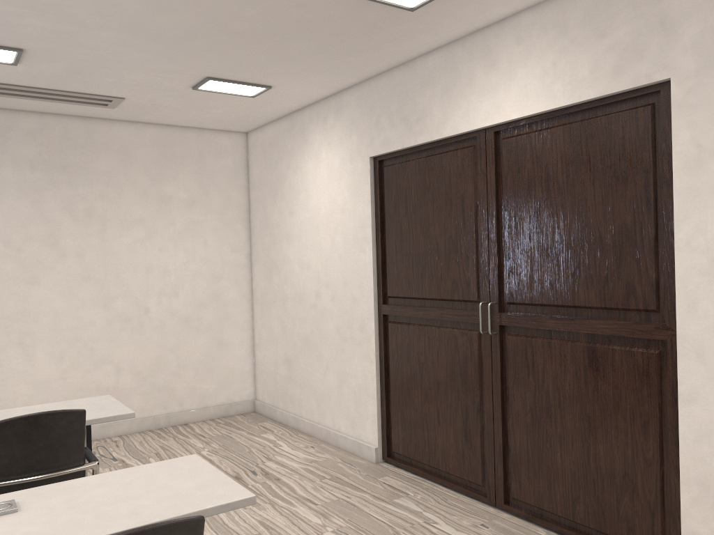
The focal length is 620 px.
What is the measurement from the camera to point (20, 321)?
529 centimetres

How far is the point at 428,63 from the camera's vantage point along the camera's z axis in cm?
412

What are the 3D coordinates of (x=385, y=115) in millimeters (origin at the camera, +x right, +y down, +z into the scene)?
(207, -1113, 4529)

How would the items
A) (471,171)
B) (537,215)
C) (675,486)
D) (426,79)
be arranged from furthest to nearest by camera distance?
1. (426,79)
2. (471,171)
3. (537,215)
4. (675,486)

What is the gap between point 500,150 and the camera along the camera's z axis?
3.72m

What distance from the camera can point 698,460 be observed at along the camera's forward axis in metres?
2.74

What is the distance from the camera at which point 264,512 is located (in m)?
3.86

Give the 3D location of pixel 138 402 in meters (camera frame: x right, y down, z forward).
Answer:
(-2.06, 1.28, 5.84)

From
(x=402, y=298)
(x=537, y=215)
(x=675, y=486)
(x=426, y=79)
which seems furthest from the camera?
(x=402, y=298)

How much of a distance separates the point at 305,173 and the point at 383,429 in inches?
91.5

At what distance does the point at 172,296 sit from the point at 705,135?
4789 mm

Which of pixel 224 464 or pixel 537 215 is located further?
pixel 224 464

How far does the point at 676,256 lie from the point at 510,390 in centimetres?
131

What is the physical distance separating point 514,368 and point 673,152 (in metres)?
1.51

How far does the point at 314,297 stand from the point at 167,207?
5.86 ft

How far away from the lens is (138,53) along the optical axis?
13.1ft

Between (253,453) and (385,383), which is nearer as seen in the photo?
(385,383)

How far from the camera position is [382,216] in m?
4.70

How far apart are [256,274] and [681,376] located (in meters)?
4.43

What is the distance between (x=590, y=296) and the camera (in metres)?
3.22

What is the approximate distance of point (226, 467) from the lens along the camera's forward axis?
4.73 meters

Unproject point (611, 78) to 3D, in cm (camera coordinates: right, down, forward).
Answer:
(125, -93, 303)

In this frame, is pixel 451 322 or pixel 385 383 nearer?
pixel 451 322
